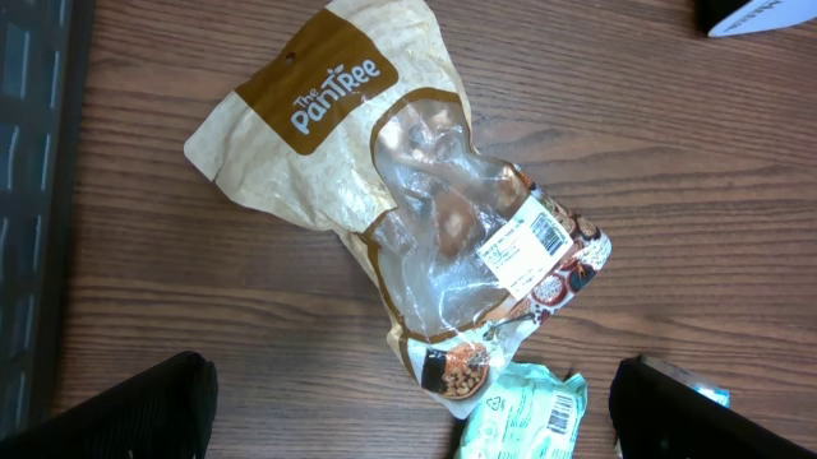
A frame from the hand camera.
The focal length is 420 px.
Estimate the white barcode label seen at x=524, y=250's position minus the fingertip point, component-wise along the camera axes x right, y down, z forward, in cm. (6.5, -2.2, 13.7)
Provide the 3D position vector of the little green packet in the camera's frame, axes x right, y down, z forward, in cm. (7.3, 11.6, 25.8)
